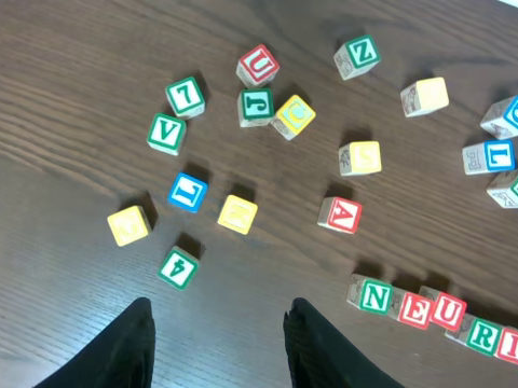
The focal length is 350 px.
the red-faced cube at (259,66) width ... 3.7 centimetres
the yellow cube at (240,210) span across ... 3.1 centimetres
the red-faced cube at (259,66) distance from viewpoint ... 34.4 centimetres
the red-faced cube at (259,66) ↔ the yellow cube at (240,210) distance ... 14.3 centimetres
